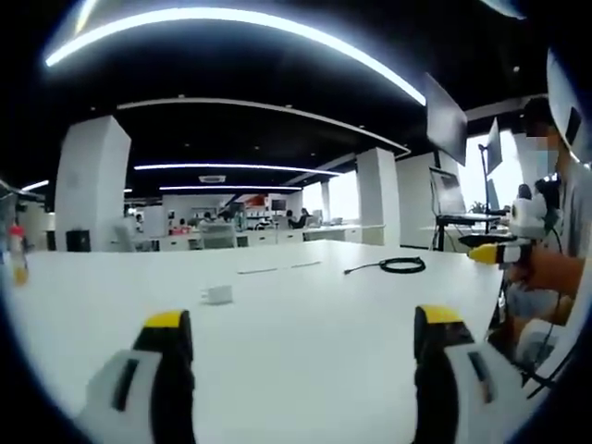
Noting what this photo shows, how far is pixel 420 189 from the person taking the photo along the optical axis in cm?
433.7

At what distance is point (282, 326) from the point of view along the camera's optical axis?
0.843ft

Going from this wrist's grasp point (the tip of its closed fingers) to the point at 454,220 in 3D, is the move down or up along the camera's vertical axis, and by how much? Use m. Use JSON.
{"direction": "up", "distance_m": 0.051}

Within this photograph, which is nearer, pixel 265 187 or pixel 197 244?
pixel 197 244

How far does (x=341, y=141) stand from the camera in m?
4.25

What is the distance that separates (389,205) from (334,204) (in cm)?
206.2

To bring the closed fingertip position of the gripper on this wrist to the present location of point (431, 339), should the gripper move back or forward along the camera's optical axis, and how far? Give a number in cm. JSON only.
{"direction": "back", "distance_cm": 6.5}

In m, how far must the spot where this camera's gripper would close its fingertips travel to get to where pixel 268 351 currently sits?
0.13

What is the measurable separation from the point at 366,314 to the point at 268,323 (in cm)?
15.6

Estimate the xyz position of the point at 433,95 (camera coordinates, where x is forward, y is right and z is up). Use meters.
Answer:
(0.604, 0.623, 0.583)

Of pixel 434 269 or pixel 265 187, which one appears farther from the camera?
pixel 265 187

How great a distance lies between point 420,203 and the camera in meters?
4.36

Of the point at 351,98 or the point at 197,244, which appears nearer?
the point at 197,244

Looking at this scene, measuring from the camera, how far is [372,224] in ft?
14.82

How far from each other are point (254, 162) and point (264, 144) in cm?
103.3

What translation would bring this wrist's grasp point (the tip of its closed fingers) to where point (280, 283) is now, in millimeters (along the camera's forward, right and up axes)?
(347, -46, -107)

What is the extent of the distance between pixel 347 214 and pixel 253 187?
296.4 centimetres

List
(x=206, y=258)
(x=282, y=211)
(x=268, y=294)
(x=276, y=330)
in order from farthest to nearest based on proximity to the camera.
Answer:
(x=282, y=211), (x=206, y=258), (x=268, y=294), (x=276, y=330)

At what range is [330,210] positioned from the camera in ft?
19.77

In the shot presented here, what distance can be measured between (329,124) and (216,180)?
12.142 ft

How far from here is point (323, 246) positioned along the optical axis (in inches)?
43.03

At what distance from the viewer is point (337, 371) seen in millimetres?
153

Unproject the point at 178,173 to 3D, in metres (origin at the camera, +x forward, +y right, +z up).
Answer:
(4.708, -3.519, 1.363)

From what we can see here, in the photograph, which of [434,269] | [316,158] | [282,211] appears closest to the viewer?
[434,269]

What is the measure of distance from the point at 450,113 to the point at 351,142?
3866 mm

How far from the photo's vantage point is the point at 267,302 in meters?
0.35

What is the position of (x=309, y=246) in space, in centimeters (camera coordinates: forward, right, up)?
(111.6, 5.4, -14.9)
